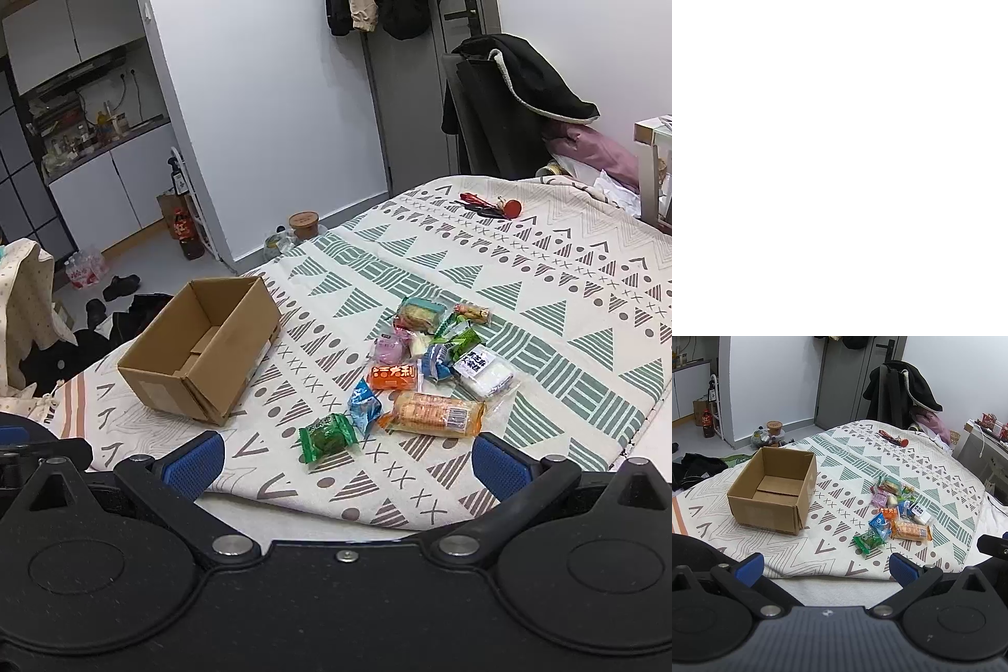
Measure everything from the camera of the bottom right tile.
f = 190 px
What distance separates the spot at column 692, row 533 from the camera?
approx. 0.341 metres

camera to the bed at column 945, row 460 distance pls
approx. 0.799 metres

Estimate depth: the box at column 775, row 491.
approx. 0.488 metres

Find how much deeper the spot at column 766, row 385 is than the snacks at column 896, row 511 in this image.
approx. 0.779 metres

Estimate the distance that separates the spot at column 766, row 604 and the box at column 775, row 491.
approx. 0.457 metres

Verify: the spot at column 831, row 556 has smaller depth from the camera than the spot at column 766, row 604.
no

